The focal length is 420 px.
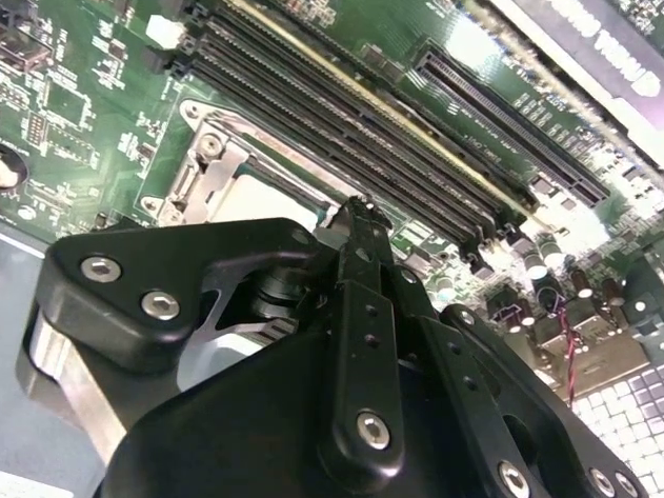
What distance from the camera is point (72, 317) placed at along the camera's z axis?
6.7cm

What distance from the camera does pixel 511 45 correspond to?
7.2 cm

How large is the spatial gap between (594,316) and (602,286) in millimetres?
15

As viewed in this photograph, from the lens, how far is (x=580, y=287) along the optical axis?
18.5 cm

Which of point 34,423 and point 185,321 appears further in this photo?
point 34,423

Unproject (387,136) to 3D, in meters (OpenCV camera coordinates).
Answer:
(0.021, -0.042, 0.157)

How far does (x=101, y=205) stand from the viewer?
0.655 feet

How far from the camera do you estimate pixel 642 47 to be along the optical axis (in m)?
0.07

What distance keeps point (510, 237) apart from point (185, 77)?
0.14 metres

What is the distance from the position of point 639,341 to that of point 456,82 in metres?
0.14

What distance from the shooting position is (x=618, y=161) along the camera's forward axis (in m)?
0.16

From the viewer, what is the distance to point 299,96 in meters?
0.15

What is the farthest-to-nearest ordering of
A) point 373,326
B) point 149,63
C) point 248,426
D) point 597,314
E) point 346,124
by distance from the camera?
point 597,314
point 346,124
point 149,63
point 373,326
point 248,426

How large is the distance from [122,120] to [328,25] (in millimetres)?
93

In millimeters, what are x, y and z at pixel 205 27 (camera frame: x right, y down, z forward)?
(-42, -74, 138)

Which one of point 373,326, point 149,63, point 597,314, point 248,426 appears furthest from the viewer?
point 597,314

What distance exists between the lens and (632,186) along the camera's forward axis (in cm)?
16.2

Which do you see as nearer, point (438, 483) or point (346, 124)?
point (438, 483)

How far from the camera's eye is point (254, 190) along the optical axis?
174 millimetres

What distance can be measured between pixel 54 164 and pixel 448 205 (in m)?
0.18

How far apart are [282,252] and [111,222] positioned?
144 millimetres

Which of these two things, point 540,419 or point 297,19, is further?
point 297,19

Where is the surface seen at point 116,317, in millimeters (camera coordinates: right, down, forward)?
(-34, 11, 65)
